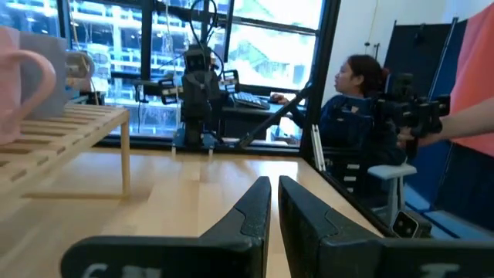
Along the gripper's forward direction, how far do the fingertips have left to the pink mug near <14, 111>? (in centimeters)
12.1
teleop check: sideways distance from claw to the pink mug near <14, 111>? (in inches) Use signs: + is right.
-8.7
